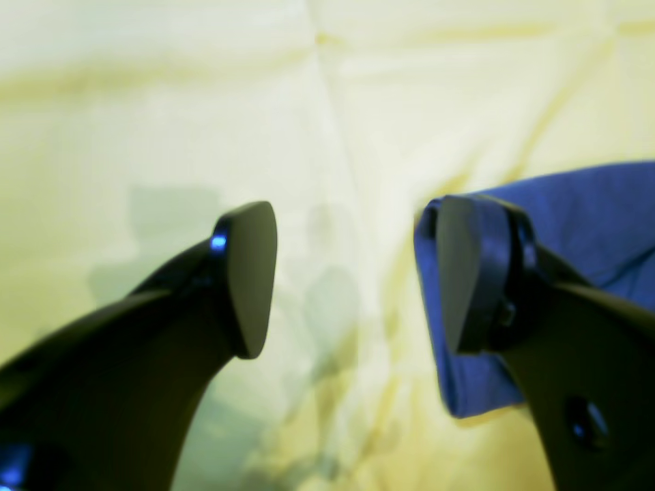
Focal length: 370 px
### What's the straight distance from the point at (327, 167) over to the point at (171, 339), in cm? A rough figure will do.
Approx. 17 centimetres

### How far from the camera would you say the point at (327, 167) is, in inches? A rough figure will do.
Approx. 9 inches

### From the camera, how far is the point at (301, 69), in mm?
Approx. 238 millimetres

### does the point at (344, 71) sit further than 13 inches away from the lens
Nope

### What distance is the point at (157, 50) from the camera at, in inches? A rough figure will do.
Approx. 9 inches

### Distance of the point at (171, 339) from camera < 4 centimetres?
Nope

